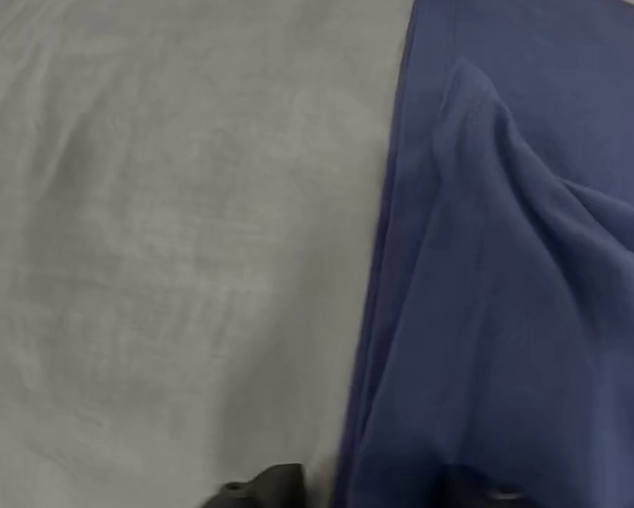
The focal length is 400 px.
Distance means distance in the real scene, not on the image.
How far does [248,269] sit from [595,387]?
138mm

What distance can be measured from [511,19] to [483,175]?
13.6 cm

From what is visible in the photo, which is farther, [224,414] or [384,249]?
[384,249]

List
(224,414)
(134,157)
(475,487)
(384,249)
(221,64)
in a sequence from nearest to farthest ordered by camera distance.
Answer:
(475,487) → (224,414) → (384,249) → (134,157) → (221,64)

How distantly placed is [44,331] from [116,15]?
9.29 inches

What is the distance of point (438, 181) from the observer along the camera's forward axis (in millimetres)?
168

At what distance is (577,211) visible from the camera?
0.143 meters

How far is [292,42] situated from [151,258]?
0.129 metres

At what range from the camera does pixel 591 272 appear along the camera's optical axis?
0.438ft

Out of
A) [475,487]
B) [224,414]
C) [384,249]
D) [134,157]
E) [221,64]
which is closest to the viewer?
[475,487]

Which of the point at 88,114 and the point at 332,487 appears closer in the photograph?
the point at 332,487

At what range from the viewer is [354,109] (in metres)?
0.165

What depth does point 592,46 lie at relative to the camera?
191 mm

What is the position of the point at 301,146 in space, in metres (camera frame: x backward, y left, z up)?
(-0.160, 0.007, 0.044)

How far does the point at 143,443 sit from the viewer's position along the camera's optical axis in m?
0.117

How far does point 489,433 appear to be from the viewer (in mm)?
124

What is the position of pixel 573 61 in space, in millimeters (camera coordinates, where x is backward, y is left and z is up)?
(-188, -145, 119)

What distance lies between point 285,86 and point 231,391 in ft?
0.437

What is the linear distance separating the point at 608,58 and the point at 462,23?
0.312ft

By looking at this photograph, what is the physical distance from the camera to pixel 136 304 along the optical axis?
13.9cm

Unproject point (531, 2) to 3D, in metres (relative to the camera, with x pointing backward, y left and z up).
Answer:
(-0.213, -0.137, 0.176)

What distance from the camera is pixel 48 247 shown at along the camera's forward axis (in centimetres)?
15.7

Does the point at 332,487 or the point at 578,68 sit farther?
the point at 578,68
